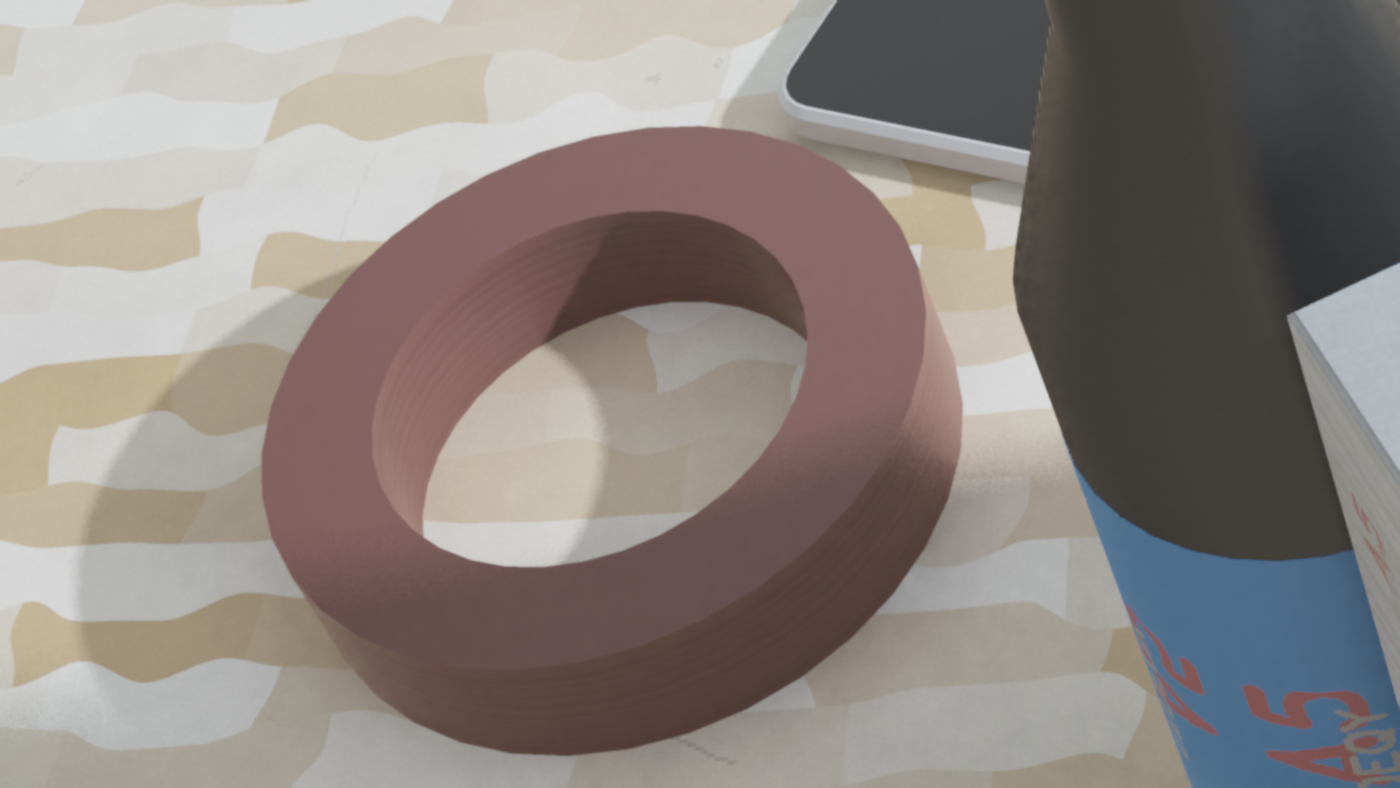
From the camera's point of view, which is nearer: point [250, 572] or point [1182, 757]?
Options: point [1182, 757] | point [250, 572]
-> point [1182, 757]
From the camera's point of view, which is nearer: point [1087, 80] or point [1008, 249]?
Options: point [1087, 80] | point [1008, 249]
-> point [1087, 80]
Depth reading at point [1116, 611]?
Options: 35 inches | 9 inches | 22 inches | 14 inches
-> 22 inches
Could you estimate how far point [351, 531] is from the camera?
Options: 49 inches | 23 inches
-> 23 inches
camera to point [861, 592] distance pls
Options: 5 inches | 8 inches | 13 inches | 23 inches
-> 23 inches
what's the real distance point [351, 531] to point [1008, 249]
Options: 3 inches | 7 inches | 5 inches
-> 5 inches
